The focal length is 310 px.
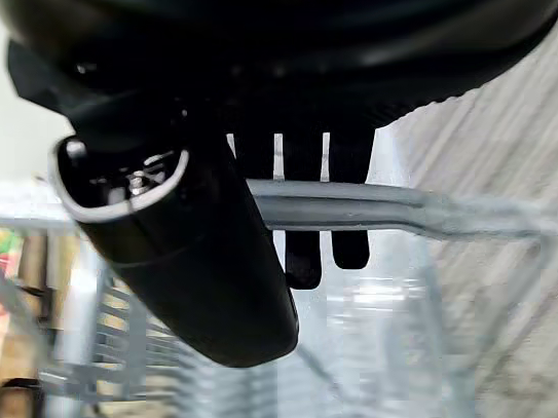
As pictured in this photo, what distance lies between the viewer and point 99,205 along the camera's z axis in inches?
2.11

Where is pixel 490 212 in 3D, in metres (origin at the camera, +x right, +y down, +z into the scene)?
(0.089, 0.001, 0.132)

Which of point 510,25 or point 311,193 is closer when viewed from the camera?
point 510,25

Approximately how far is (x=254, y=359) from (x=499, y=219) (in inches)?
4.64

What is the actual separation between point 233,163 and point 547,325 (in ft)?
2.241

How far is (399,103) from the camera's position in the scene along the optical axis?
64 mm

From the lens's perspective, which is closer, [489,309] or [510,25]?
[510,25]

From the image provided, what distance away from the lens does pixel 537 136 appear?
25.21 inches

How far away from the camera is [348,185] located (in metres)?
0.109

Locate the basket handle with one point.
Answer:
[380, 207]

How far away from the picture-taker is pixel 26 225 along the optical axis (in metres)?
0.138

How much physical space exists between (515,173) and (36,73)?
2.599 ft

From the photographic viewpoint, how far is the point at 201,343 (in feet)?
0.241

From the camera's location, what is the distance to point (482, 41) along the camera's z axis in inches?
2.03

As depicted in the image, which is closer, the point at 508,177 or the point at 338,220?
the point at 338,220

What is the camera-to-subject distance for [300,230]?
11.4 centimetres

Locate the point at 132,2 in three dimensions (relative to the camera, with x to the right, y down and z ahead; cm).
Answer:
(-1.9, -2.6, 4.1)

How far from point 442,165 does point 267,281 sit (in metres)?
0.808
